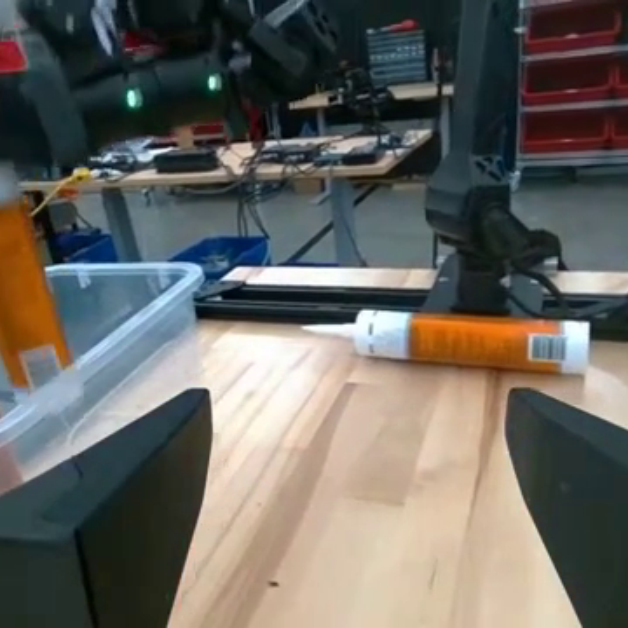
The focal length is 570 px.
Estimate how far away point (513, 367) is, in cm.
52.6
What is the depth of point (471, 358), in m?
0.54
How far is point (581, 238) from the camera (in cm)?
316.8
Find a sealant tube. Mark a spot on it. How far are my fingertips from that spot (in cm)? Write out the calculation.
Where the fingertips would meet: pixel (364, 418), depth: about 11.0 cm
Sealant tube: pixel (468, 341), depth: about 53.4 cm
Ahead = object depth - fingertip depth = 53.4 - 11.0 = 42.4 cm
Right of the fingertips: about 13.8 cm
Down from the fingertips: about 0.2 cm
Straight-line distance = sqrt(ahead^2 + right^2 + down^2) = sqrt(42.4^2 + 13.8^2 + 0.2^2) = 44.6 cm
